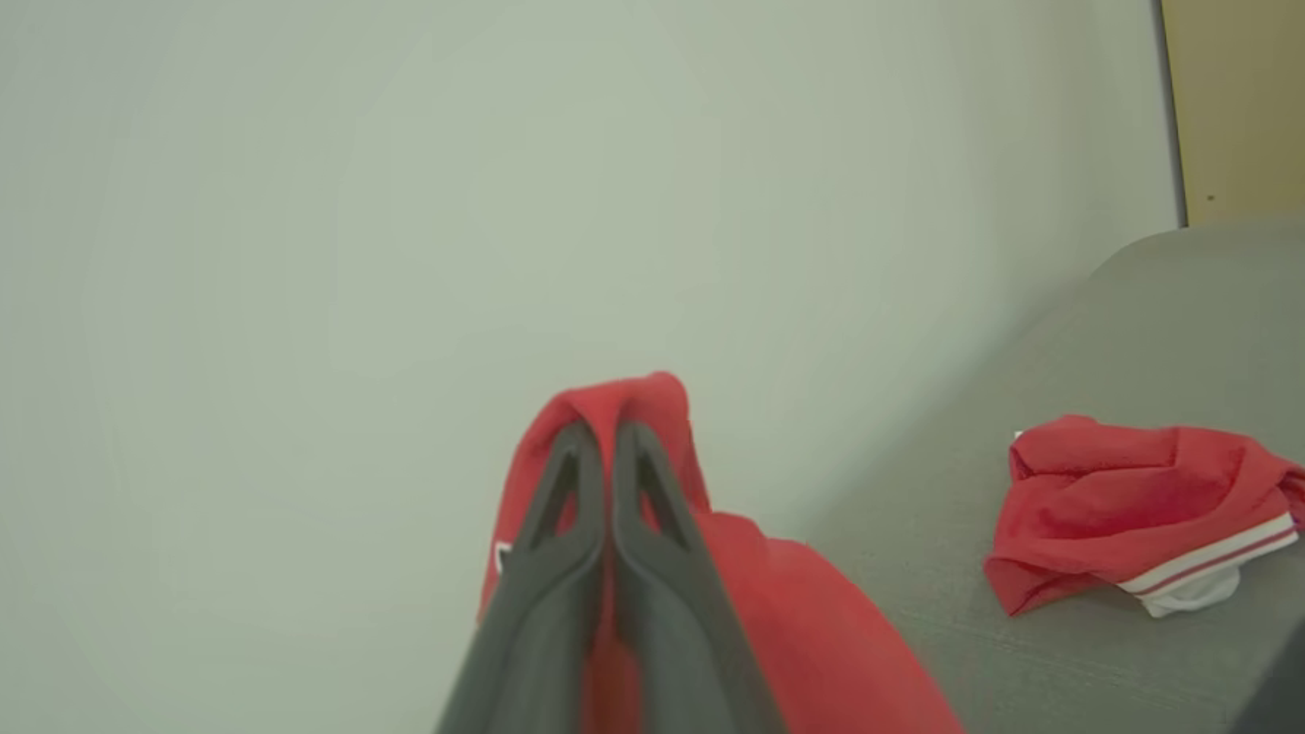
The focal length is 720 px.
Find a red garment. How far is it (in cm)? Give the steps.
Location: (1140, 510)
Endpoints: (1188, 608), (1189, 428)
Size in pixels = sqrt((1189 - 1188)^2 + (608 - 428)^2) = 180 px
Physical size: about 10.8 cm
Distance = focal length * physical size / size in pixels = 720 * 10.8 / 180 = 43.2 cm
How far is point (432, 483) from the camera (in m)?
0.56
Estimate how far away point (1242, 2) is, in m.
1.24
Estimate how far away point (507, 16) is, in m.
0.58
